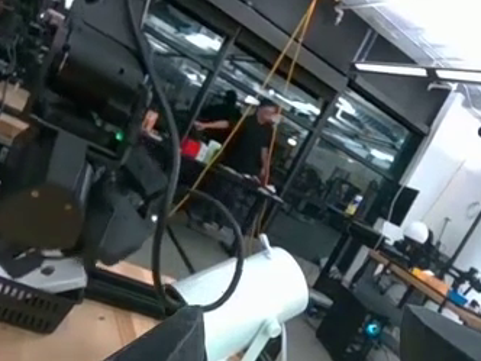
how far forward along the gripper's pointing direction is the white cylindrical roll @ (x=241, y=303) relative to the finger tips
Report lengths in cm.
37.2 cm
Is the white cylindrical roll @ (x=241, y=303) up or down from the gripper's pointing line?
Down
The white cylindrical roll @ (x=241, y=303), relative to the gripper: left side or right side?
Left
